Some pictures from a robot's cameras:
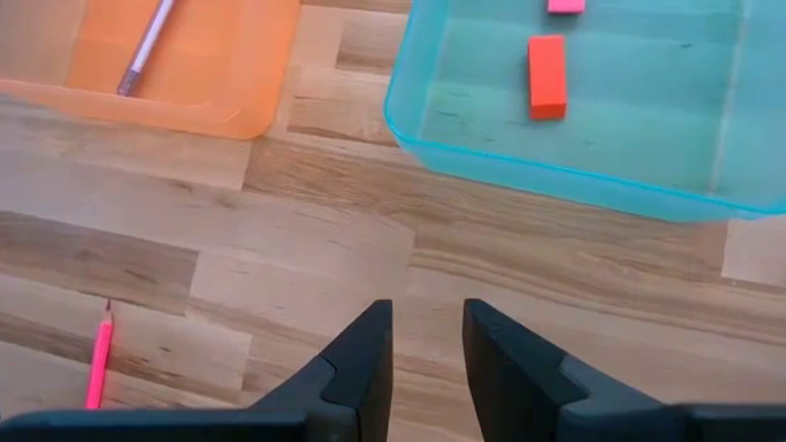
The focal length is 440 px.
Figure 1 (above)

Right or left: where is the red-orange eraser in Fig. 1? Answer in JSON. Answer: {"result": "right"}
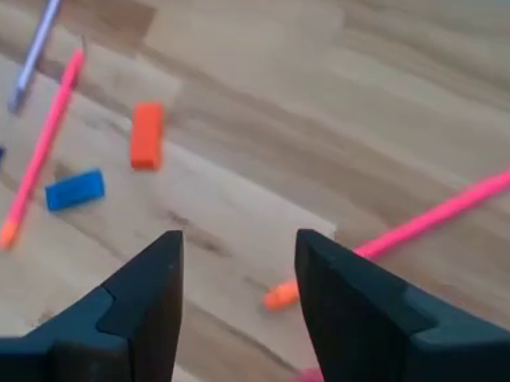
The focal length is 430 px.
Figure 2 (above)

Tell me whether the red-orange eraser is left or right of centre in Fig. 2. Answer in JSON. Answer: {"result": "left"}
